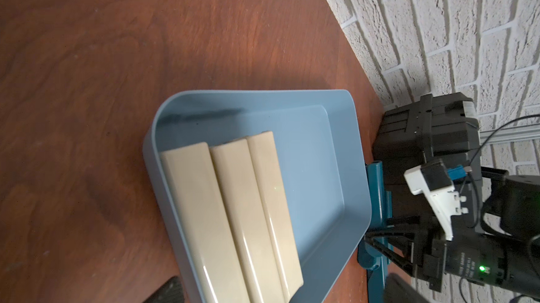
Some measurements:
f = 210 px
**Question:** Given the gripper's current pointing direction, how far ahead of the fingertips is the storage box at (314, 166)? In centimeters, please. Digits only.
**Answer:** 18.3

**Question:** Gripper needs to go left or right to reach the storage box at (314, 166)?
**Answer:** right

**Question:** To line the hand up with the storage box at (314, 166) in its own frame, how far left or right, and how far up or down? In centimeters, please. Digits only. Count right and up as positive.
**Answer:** (3.7, -4.2)

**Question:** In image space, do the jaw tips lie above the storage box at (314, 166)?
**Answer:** no

